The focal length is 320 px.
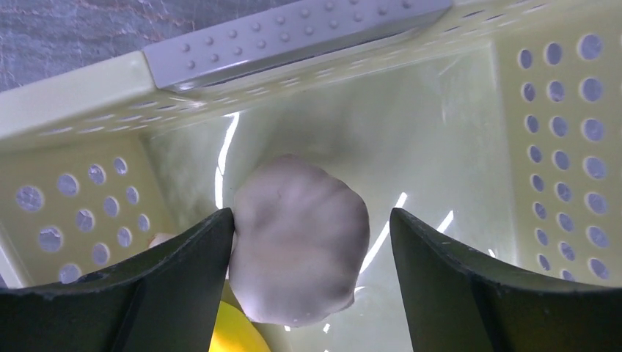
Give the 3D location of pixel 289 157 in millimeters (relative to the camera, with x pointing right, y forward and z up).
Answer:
(-12, 144, 9)

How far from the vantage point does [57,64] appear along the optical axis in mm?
156

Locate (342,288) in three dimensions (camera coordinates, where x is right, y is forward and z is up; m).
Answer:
(0.011, 0.126, -0.044)

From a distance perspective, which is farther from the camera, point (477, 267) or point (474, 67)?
point (474, 67)

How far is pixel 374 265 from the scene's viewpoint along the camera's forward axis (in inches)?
7.29

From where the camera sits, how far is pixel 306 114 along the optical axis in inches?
6.38

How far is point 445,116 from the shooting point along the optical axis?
16.4 centimetres

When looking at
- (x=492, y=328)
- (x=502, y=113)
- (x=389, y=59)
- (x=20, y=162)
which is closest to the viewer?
(x=492, y=328)

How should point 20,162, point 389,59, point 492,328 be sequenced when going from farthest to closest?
point 389,59
point 20,162
point 492,328

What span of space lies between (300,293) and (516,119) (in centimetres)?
13.6

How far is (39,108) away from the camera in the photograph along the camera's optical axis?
0.087 meters

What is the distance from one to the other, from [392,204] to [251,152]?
0.082 m

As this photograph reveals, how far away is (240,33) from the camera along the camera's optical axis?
0.266 ft

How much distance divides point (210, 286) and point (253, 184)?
0.149ft

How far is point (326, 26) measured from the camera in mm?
81

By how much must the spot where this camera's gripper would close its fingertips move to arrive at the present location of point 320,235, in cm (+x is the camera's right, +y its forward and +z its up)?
(0.4, -1.9, -0.5)

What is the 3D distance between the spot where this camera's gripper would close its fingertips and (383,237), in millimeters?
54

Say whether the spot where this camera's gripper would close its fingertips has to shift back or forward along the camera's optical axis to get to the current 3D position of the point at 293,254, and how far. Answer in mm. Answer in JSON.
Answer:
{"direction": "back", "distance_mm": 19}

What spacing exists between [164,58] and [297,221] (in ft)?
0.256

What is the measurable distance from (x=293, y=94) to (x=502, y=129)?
0.364 ft

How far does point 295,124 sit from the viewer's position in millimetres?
163

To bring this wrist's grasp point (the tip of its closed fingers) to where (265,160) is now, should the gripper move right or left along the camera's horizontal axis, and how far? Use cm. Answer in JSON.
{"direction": "left", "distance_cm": 2.5}

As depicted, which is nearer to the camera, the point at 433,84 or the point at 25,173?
the point at 25,173

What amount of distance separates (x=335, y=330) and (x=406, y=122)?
0.132 metres

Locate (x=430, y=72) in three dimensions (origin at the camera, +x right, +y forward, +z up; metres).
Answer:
(0.057, 0.158, 0.052)

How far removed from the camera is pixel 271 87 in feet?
0.457
